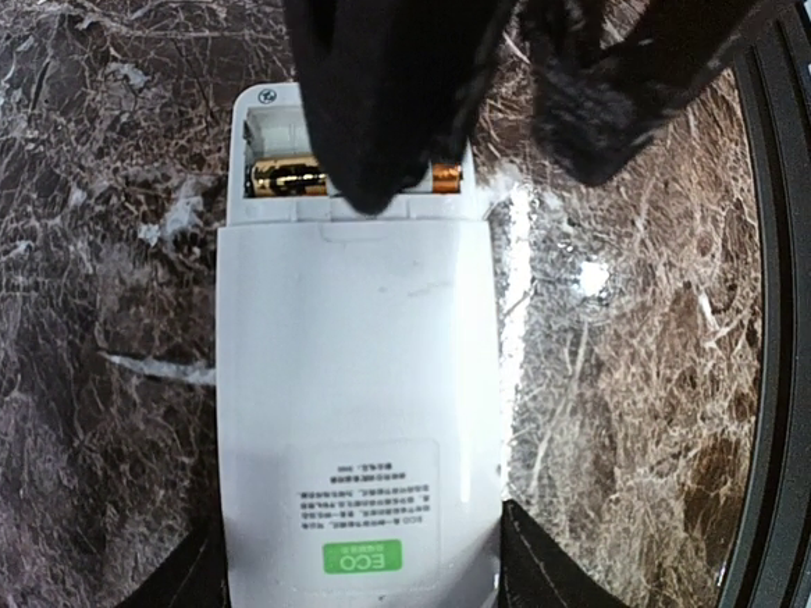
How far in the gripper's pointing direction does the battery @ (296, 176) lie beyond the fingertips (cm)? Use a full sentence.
The remaining forward travel before the fingers are even with the battery @ (296, 176) is 3.3 cm.
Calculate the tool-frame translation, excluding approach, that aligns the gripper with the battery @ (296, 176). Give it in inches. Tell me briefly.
Move the gripper 0.6 in left and 2.6 in up.
